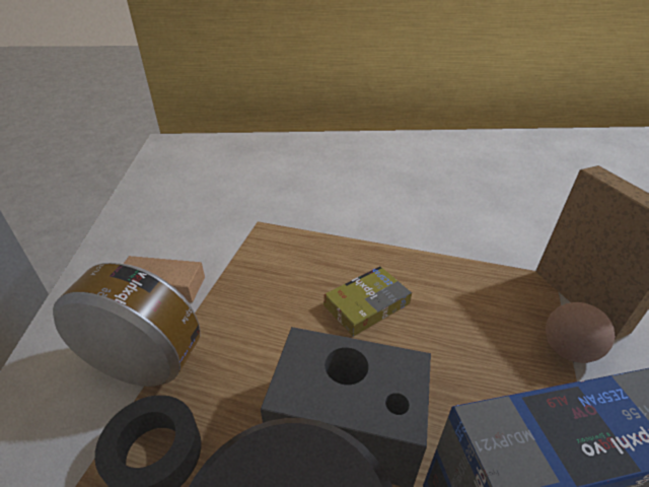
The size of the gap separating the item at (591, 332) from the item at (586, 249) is 2 centimetres.
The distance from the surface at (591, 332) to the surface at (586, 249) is 7 centimetres.
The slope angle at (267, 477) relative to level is 0°.
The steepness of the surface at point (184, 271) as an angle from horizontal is 0°.
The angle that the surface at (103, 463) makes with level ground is 0°.
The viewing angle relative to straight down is 51°.
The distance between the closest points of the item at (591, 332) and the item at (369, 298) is 10 centimetres.
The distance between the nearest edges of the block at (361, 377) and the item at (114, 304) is 6 centimetres.
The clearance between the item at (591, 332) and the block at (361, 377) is 10 centimetres.
